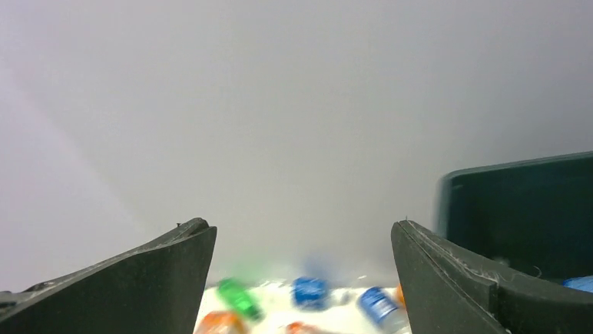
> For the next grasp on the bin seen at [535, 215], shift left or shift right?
right
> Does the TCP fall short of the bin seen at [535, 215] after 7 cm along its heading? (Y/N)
Y
